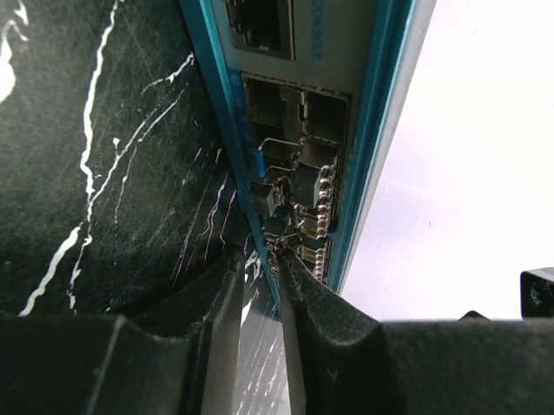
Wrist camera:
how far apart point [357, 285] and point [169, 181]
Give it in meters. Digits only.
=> 0.65
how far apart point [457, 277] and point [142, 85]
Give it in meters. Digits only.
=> 0.70
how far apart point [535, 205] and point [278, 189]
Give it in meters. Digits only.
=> 0.70
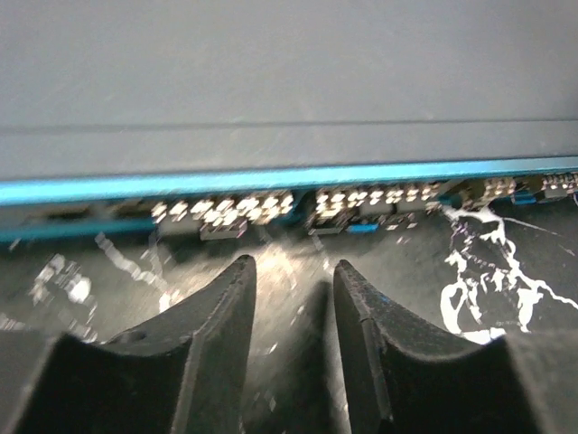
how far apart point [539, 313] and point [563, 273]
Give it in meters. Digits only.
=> 0.03
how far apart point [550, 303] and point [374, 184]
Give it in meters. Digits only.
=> 0.11
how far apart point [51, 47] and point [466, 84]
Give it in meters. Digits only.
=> 0.15
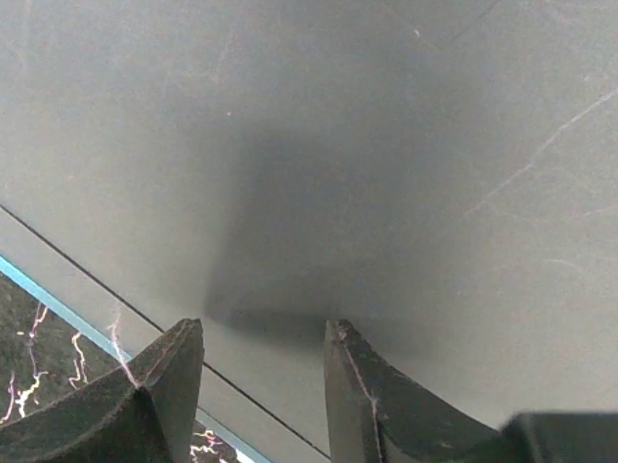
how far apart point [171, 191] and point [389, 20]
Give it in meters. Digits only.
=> 0.07
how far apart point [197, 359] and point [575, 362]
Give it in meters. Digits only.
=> 0.09
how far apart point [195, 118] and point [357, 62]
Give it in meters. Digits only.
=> 0.04
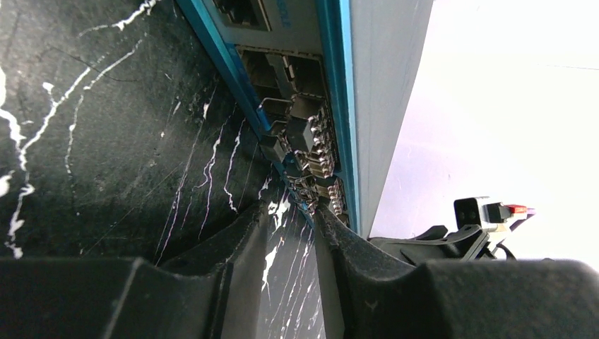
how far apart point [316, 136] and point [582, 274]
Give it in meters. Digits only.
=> 0.07
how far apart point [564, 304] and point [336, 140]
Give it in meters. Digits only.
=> 0.08
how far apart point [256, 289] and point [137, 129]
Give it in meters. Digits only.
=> 0.07
